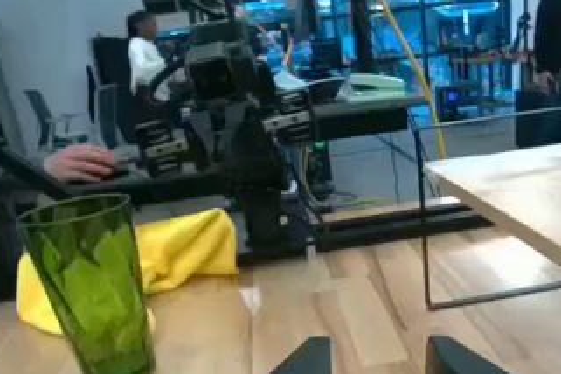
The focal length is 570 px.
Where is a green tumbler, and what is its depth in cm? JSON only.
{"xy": [79, 233], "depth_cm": 44.5}
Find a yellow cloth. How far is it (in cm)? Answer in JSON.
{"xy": [187, 245], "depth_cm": 70.8}
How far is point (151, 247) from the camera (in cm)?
70.1
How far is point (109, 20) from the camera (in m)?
4.680
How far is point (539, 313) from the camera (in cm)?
54.3
